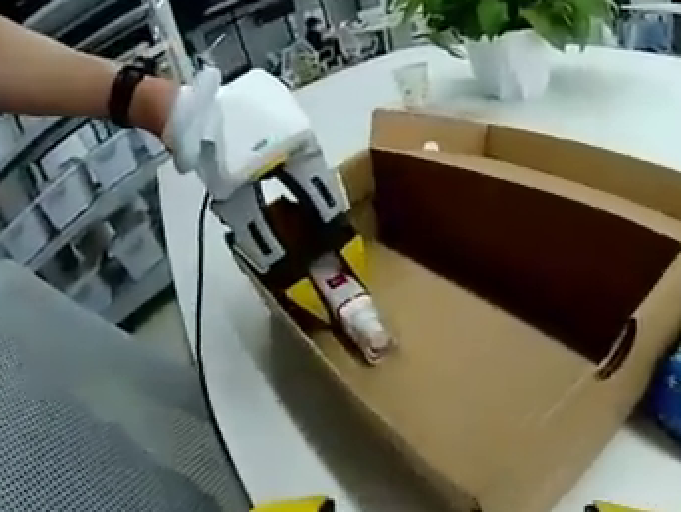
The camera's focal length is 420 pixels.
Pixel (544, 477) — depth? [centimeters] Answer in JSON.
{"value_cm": 13.4}

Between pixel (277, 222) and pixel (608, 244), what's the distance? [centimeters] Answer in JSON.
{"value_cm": 24.7}

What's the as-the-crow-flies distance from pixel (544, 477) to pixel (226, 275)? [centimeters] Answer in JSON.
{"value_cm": 41.5}

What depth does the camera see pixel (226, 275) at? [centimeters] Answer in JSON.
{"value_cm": 48.4}

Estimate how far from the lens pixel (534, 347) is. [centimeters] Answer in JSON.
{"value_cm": 23.6}

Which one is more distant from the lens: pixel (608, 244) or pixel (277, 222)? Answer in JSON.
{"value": "pixel (277, 222)"}

